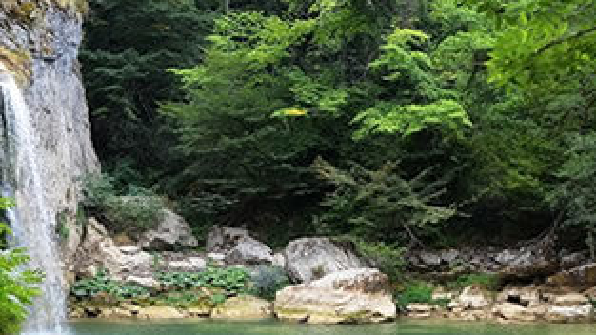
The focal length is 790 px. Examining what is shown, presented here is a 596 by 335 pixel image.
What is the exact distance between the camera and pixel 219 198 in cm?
2405

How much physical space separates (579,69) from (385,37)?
20.8m

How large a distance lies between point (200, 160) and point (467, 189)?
7.78 meters

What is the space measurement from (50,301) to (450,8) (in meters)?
14.4

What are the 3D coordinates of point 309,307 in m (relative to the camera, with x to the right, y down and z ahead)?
(0.25, 3.36, 18.99)

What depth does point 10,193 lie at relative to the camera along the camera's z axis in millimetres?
16221

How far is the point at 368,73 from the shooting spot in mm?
24654

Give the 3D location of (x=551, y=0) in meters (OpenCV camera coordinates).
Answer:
(0.87, -0.57, 3.02)

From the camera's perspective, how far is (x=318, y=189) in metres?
24.3

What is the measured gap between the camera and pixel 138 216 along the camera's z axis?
2209 centimetres

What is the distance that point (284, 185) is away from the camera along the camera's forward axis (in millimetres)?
24084

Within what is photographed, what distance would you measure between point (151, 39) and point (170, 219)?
23.4 ft

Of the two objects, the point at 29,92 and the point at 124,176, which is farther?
the point at 124,176

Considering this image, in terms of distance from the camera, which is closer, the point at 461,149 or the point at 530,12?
the point at 530,12

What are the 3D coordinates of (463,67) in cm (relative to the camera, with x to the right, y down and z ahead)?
(424, -258, 2218)

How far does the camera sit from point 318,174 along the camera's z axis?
899 inches

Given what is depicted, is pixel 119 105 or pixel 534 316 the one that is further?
pixel 119 105

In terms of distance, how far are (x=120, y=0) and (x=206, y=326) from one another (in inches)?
506

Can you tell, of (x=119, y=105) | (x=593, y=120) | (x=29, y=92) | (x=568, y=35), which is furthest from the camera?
(x=119, y=105)

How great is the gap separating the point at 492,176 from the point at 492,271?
2.56 metres

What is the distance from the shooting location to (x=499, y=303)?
66.1 ft

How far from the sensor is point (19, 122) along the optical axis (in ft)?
56.0

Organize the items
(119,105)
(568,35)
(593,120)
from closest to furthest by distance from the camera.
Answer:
1. (568,35)
2. (593,120)
3. (119,105)
